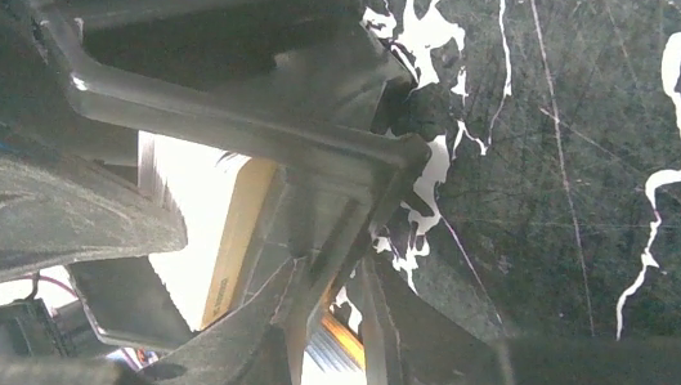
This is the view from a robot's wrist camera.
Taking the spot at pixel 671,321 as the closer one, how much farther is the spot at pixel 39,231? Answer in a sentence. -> The range offset of the spot at pixel 39,231 beyond the spot at pixel 671,321 is 3.3 cm.
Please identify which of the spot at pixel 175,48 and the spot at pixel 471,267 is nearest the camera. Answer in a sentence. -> Comparing how far the spot at pixel 175,48 and the spot at pixel 471,267 are from the camera, the nearer is the spot at pixel 175,48.
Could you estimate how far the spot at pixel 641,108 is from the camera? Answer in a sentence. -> The camera is separated from the spot at pixel 641,108 by 10.0 cm.
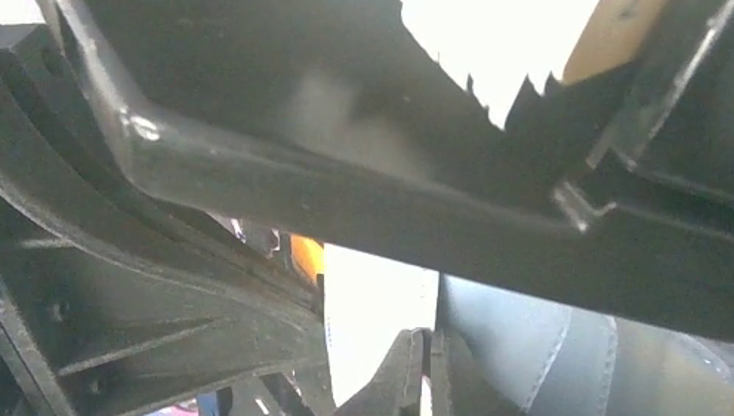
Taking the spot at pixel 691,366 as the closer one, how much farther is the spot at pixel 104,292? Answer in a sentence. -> The range offset of the spot at pixel 104,292 beyond the spot at pixel 691,366 is 9.5 cm.
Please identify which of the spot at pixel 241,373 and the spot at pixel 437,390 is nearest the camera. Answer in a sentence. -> Comparing how far the spot at pixel 241,373 and the spot at pixel 437,390 are from the camera, the nearer is the spot at pixel 437,390.
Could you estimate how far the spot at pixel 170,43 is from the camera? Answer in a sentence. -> The camera is separated from the spot at pixel 170,43 by 6.1 cm.
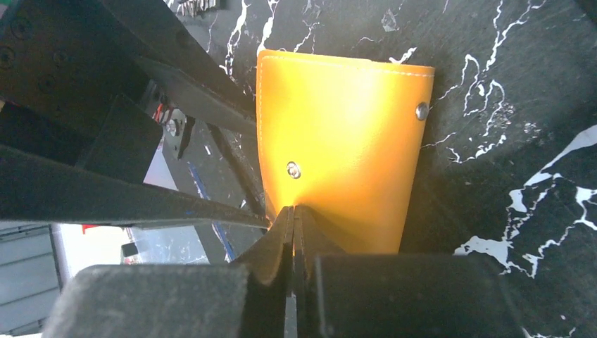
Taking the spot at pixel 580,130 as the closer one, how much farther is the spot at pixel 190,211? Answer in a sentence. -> The range offset of the spot at pixel 190,211 beyond the spot at pixel 580,130 is 4.5 cm.
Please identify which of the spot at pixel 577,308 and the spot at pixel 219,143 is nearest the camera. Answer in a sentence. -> Comparing how far the spot at pixel 577,308 and the spot at pixel 219,143 are from the camera, the nearer is the spot at pixel 577,308.
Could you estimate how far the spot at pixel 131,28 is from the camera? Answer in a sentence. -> The camera is separated from the spot at pixel 131,28 by 10.9 cm.
